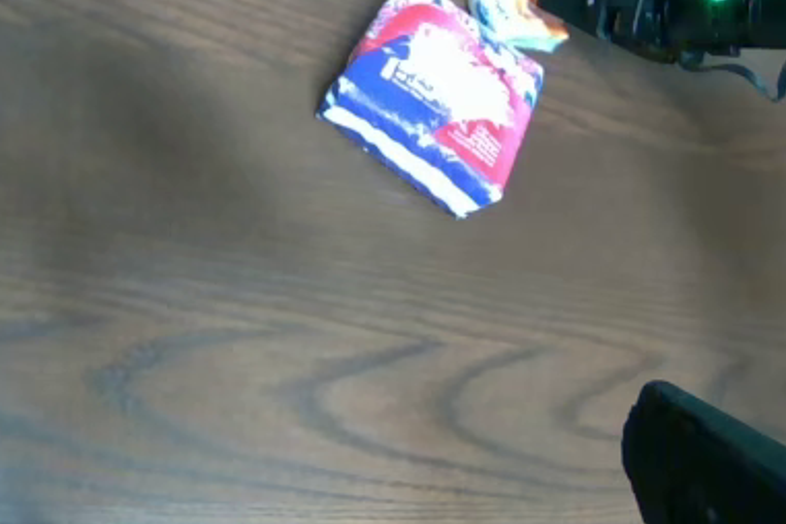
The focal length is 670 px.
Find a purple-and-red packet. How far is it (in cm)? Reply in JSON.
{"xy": [434, 89], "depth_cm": 44.9}
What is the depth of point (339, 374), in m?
0.415
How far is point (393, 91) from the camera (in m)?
0.440
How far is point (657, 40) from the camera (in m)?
0.464
